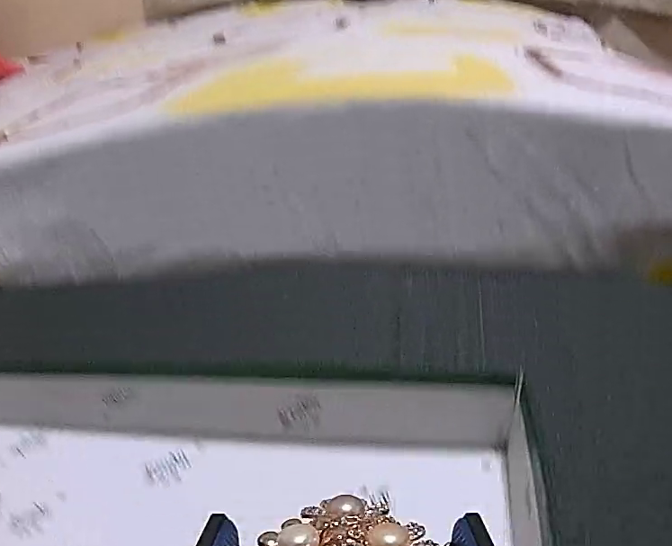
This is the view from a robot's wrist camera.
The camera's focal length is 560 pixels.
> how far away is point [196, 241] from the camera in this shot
About 14.6 inches from the camera.
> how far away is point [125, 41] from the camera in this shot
About 48.8 inches from the camera.
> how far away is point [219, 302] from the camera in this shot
About 12.6 inches from the camera.
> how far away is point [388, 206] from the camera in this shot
About 13.5 inches from the camera.
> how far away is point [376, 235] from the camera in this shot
About 13.8 inches from the camera.
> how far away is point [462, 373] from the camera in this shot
About 6.9 inches from the camera.
